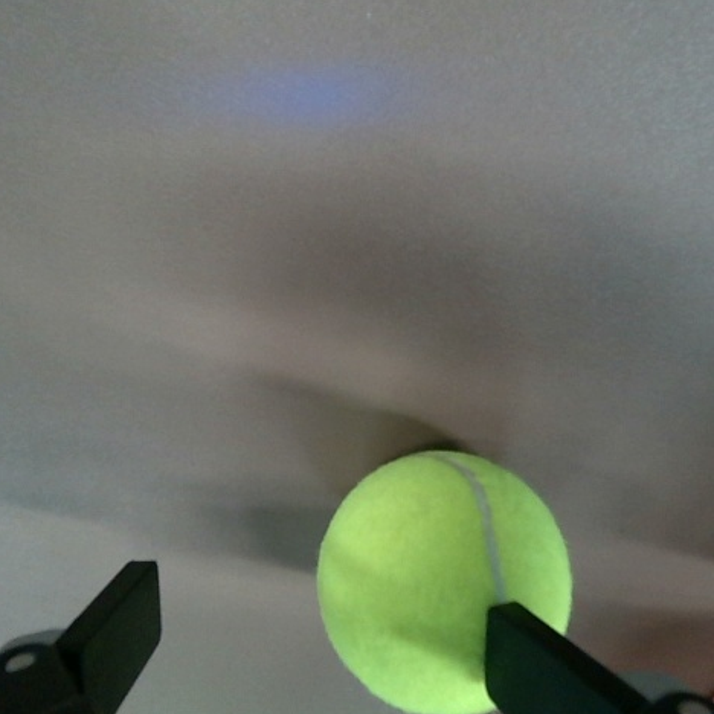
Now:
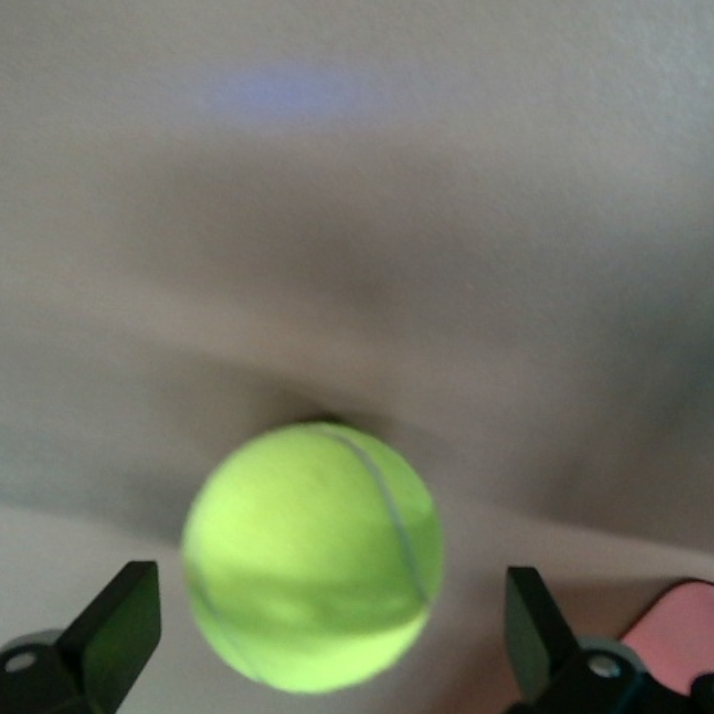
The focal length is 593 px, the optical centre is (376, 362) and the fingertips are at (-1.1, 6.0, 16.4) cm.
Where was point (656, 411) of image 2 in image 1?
out of view
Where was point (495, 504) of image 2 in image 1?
[622, 533]
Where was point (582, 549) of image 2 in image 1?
[707, 581]
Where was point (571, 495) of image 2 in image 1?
[698, 527]
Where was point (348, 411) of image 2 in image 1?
[477, 440]
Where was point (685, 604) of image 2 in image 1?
out of view
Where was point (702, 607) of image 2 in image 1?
out of view
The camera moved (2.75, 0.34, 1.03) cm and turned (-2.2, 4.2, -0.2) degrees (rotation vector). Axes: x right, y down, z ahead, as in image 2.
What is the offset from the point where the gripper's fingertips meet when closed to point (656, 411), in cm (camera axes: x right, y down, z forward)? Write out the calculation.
Same point in image 1: out of view, so can't triangulate
Depth by eye ~ 17.3 cm
Right of the camera = (x - centre x) * depth / focal length = (656 - 376) * 17.3 / 593 = 8.2 cm
Down from the camera = (y - centre y) * depth / focal length = (411 - 362) * 17.3 / 593 = 1.4 cm
From the fingertips = (right, down, depth) - fingertips = (8.2, 1.4, 17.3) - (-1.1, 6.0, 16.4) = (9.3, -4.6, 0.9) cm
Between the fingers? no
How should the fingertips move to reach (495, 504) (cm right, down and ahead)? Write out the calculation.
Same point in image 1: (622, 533)
Lens distortion: small
With the camera's turn undone = (622, 533) rotated by (2.2, -4.2, 0.2) degrees = (570, 505)
Shift in x = 570 - 495 = 75 px
Pixels from centre = 570 - 376 = 194 px
Depth = (focal length * move right - pixels from centre * move ahead) / shift = (593 * 2.75 - 194 * 1.03) / 75 = (1630.75 - 199.82) / 75 = 1430.93 / 75 = 19.1 cm
Right of the camera = (x - centre x) * depth / focal length = (495 - 376) * 19.1 / 593 = 3.8 cm
Down from the camera = (y - centre y) * depth / focal length = (504 - 362) * 19.1 / 593 = 4.6 cm
From the fingertips = (right, down, depth) - fingertips = (3.8, 4.6, 19.1) - (-1.1, 6.0, 16.4) = (4.9, -1.4, 2.7) cm
Between the fingers? no
